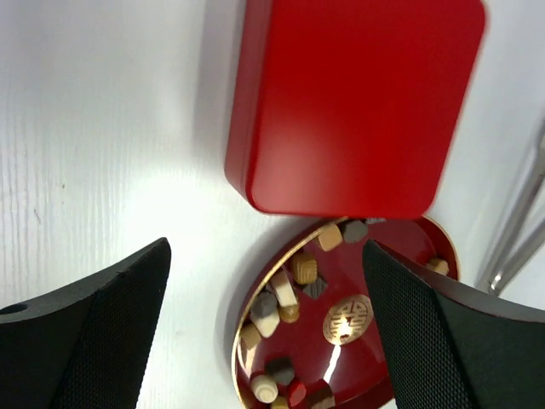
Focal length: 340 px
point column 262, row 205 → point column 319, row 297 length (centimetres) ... 17.8
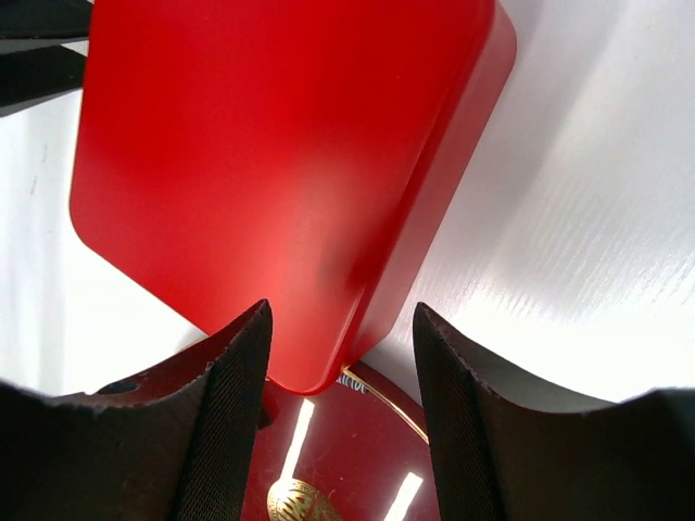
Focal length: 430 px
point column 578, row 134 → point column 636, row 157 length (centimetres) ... 2.4
